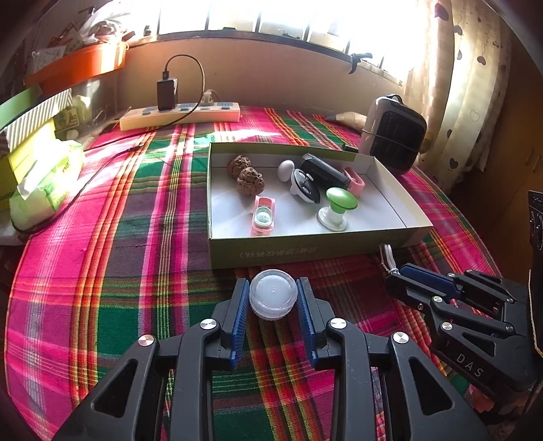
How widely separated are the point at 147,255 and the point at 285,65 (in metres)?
0.584

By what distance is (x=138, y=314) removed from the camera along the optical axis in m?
0.117

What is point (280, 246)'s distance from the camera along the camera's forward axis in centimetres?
14.6

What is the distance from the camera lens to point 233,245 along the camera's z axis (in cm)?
13.5

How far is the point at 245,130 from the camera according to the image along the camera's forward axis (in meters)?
0.339

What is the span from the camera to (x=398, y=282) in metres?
0.133

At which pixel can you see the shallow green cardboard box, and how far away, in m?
(305, 249), 0.157 m

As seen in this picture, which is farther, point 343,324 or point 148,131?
point 148,131

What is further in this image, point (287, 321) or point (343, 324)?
point (287, 321)

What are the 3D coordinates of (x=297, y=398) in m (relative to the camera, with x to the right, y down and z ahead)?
(0.017, 0.106, 0.099)

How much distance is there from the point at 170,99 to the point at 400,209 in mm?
443

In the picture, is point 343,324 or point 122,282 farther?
point 122,282

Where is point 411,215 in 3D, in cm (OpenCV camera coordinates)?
(17.9, -1.9, 22.3)

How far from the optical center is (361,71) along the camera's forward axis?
1.546 ft

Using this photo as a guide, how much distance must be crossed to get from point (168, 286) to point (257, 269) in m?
0.069

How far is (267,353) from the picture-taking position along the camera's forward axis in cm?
11.8

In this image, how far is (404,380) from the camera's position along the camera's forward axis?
0.043m

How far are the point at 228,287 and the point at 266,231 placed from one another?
0.051 metres

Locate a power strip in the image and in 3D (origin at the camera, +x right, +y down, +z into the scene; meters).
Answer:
(179, 113), at (-0.175, -0.224, 0.327)

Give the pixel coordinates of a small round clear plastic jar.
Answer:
(273,299)
